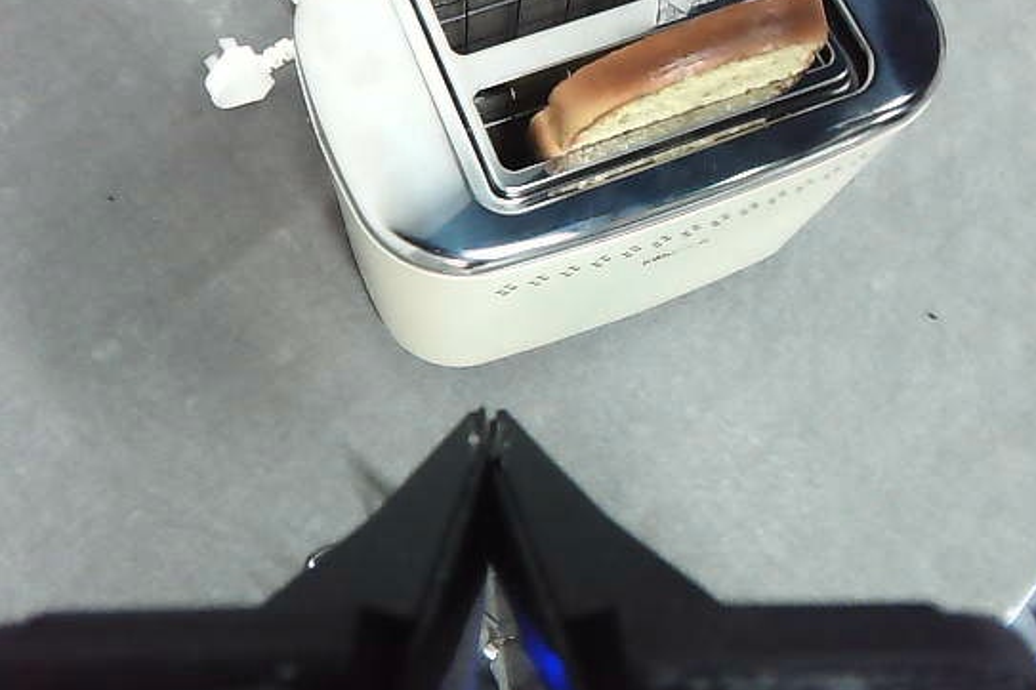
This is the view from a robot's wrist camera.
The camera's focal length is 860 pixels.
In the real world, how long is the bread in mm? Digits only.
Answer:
105
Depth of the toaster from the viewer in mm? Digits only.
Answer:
322
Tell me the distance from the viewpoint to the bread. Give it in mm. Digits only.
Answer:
291
